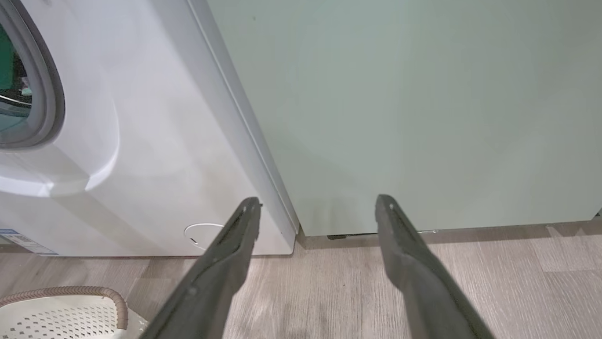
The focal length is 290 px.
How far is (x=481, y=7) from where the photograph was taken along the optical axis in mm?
187

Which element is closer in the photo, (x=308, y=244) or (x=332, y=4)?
(x=332, y=4)

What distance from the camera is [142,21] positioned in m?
0.214

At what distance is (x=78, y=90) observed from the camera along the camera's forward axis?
29.5 cm

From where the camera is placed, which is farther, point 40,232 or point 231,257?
point 40,232

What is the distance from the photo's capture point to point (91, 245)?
56.5 centimetres

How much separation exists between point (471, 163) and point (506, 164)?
1.53 inches

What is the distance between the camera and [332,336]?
42.3 centimetres

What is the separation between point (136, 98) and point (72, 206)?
0.294 meters

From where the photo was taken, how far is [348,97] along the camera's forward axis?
0.833 ft

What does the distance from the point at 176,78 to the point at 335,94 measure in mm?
142

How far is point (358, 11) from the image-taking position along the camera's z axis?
0.199 meters

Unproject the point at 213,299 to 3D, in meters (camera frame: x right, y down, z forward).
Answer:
(-0.021, 0.031, 0.068)

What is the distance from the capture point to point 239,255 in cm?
8.1

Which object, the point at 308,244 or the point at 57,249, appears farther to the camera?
the point at 57,249

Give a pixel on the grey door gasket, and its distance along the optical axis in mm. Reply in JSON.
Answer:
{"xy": [48, 94], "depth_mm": 301}

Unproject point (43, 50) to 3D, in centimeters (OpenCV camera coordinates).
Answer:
(-24.6, -11.3, 26.5)

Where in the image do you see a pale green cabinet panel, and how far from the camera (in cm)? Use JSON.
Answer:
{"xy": [437, 83], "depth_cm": 23.5}

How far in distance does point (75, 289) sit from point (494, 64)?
578mm
